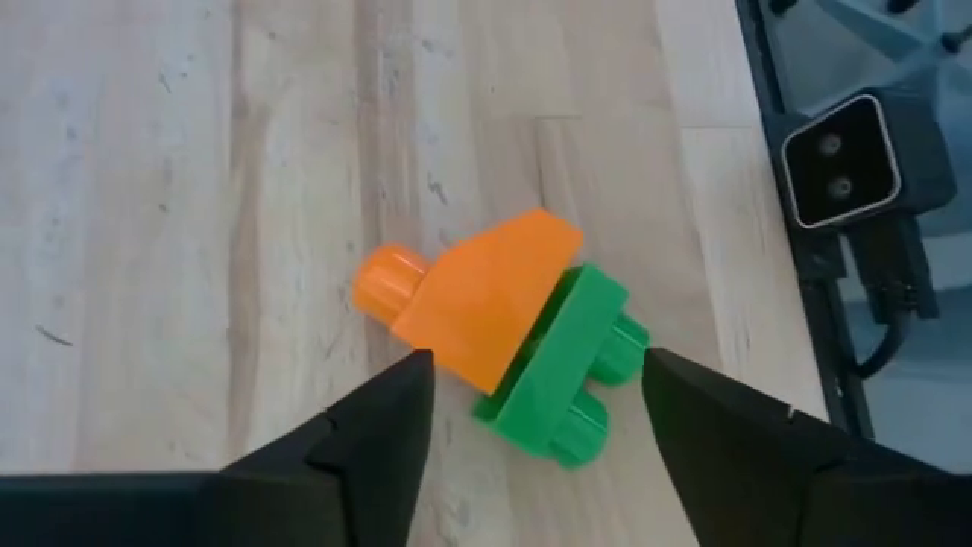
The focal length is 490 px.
Measure the gap from the fingertips to the orange brick located at [474, 298]. In cm, please. Digits only.
Answer:
5.0
Is my end effector aligned on the green brick located at [565, 365] inside 1 cm? Yes or no?
Answer:
No.
Measured only along the gripper's pointing direction, how far away from the fingertips is the green brick located at [565, 365]? In cm, please. Digits only.
Answer:
4.2
